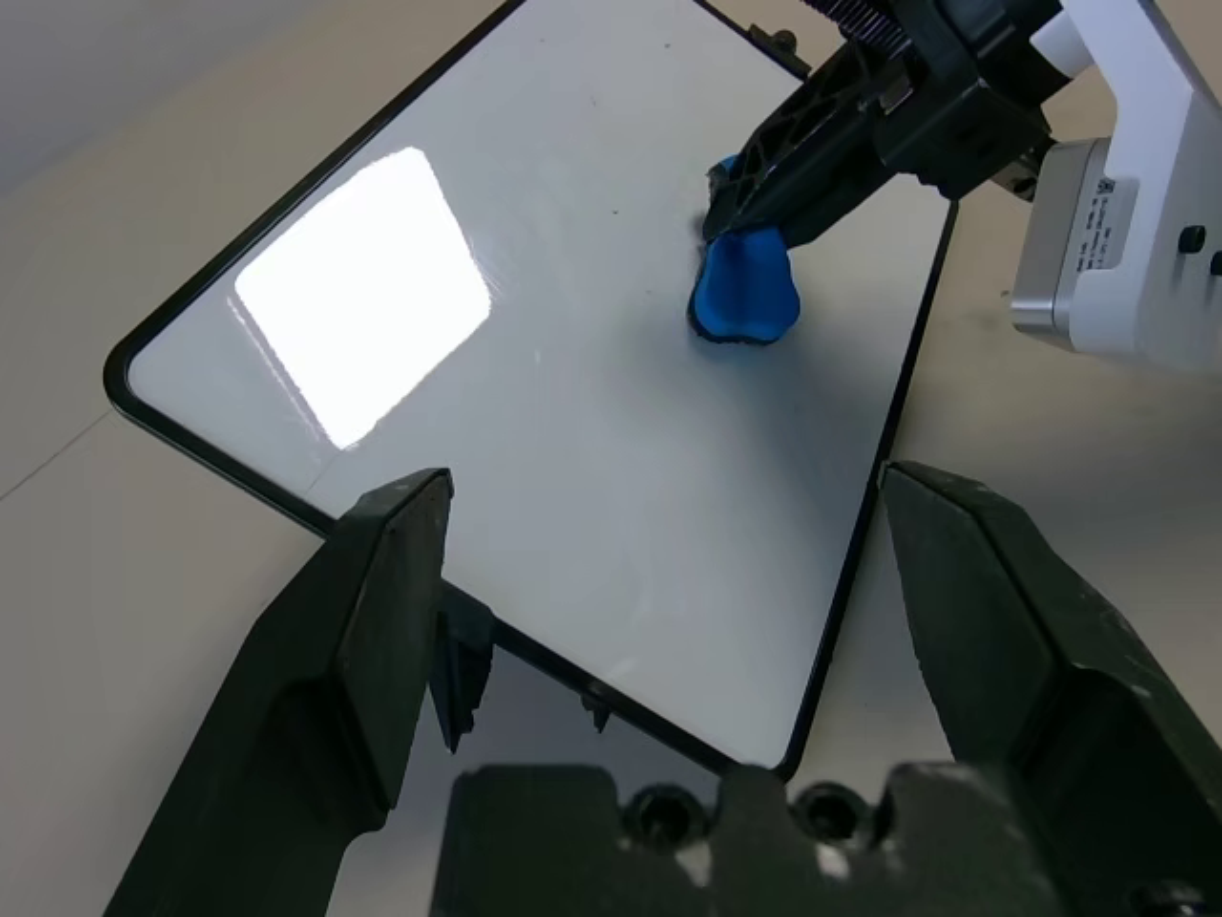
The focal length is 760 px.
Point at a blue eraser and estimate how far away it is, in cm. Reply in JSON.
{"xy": [745, 297], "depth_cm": 25.9}
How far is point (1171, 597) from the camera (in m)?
0.216
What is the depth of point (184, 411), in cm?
18.1
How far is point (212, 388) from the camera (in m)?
0.186
